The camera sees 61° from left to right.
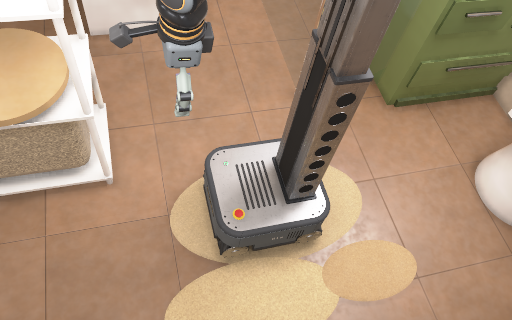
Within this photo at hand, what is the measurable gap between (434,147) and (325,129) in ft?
3.935

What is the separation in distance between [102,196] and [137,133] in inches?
14.32

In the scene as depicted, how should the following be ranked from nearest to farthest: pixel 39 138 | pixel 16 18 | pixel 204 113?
pixel 16 18, pixel 39 138, pixel 204 113

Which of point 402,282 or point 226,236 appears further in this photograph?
point 402,282

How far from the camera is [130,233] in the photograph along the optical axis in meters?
1.825

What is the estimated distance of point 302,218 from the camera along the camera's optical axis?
1.684 m

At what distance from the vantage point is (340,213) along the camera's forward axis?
6.544 feet

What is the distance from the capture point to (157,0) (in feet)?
1.858

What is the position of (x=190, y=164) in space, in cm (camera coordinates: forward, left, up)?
(204.2, 30.8, -2.1)

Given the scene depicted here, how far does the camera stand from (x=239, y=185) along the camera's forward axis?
5.673 ft

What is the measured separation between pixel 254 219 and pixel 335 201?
1.731ft

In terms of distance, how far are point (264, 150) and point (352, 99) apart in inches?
26.23

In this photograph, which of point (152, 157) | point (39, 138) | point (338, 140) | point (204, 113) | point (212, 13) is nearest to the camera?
point (338, 140)

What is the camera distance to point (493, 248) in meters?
2.001

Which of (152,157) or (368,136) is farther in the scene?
(368,136)

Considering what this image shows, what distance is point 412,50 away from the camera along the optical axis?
2108 millimetres

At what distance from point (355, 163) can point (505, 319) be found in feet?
3.020

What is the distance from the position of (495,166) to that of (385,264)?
0.750 metres

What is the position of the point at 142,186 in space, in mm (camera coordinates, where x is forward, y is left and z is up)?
(1949, 510, -119)

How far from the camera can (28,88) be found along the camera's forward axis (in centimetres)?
148.5

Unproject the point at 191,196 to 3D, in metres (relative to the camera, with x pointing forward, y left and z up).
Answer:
(1.947, 0.289, -0.164)

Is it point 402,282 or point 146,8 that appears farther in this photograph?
point 146,8

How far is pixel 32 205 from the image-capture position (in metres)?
1.838
